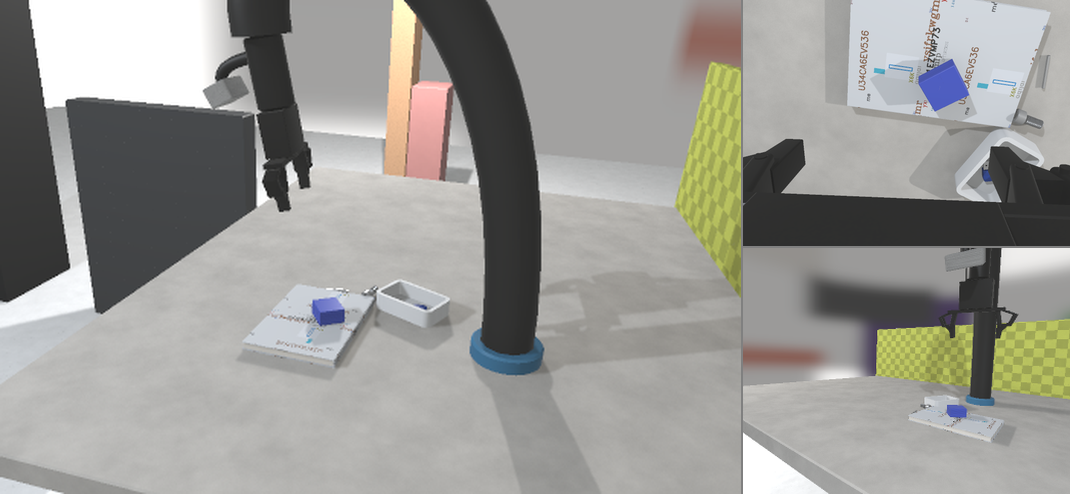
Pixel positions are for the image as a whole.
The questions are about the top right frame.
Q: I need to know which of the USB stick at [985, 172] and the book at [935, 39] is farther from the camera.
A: USB stick
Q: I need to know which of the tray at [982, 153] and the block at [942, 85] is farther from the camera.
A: tray
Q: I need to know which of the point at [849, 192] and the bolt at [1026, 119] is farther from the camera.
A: point at [849, 192]
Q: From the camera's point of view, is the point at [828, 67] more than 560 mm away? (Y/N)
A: N
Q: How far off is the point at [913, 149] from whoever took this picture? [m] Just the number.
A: 0.351
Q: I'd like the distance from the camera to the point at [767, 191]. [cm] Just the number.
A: 9.9
